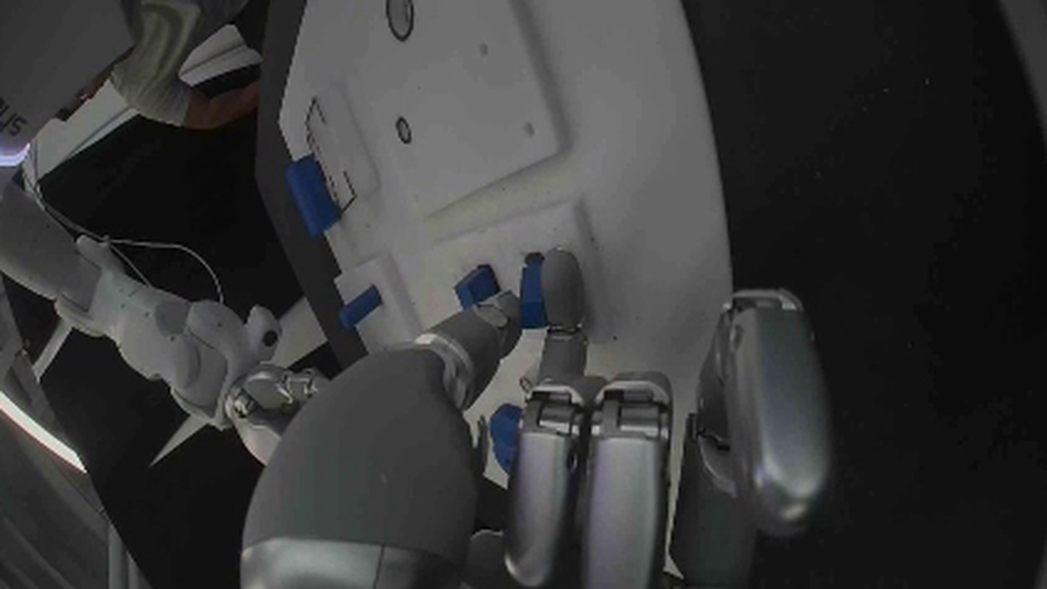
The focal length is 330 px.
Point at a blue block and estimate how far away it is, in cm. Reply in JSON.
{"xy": [308, 186], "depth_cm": 26.4}
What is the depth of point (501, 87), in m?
0.11
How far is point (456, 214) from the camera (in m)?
0.17
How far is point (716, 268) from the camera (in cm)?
9.4
